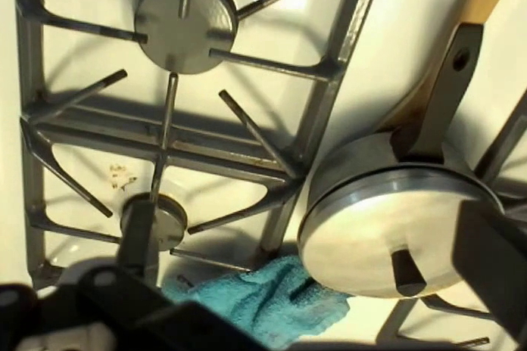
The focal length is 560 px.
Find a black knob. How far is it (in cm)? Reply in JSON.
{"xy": [408, 278], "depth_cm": 40.9}
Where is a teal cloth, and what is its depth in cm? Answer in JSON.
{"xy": [270, 300], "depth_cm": 53.8}
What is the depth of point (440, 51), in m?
0.407
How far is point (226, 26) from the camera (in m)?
0.425
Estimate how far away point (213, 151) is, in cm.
49.3
